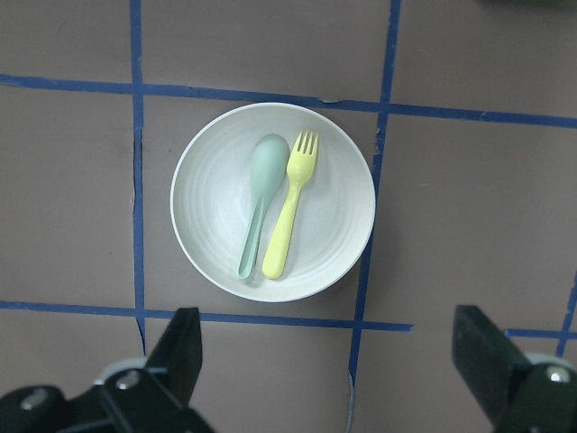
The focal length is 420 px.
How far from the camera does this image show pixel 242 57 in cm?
39.5

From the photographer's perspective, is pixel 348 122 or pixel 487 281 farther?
pixel 487 281

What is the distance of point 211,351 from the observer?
0.47 meters

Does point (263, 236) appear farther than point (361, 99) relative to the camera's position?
Yes

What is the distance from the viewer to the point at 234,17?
1.267 feet

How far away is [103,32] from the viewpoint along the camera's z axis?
385mm

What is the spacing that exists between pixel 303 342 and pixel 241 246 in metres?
0.13

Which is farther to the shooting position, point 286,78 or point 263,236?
point 263,236

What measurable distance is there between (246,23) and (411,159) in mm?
205

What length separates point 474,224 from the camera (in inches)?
17.40

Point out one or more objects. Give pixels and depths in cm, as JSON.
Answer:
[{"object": "pale yellow fork", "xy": [289, 218], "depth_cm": 42.3}, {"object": "grey-green spoon", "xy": [258, 194], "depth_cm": 41.3}]

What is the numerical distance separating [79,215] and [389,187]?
31.6 cm

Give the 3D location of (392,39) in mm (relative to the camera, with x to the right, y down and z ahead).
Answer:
(91, -165, 395)

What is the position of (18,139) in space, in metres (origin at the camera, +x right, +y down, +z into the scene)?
(-0.268, -0.073, 0.406)

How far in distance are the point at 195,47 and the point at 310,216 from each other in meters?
0.20

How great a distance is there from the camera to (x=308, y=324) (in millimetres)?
465

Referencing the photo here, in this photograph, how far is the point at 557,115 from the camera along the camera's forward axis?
417 mm

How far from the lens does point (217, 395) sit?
482 millimetres
